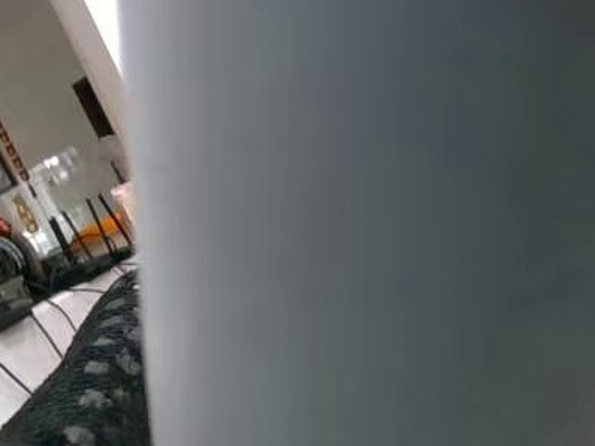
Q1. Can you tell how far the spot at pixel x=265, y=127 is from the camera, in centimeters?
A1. I'd estimate 5.0 cm.

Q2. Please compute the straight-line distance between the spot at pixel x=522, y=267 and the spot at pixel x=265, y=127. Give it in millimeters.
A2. My estimate is 23 mm.

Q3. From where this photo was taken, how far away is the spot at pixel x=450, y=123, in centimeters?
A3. It's roughly 4.5 cm from the lens.

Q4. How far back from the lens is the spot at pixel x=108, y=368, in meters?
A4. Maybe 0.068 m.

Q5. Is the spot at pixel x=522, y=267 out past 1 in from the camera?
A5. yep

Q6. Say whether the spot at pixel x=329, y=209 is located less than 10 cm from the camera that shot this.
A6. yep

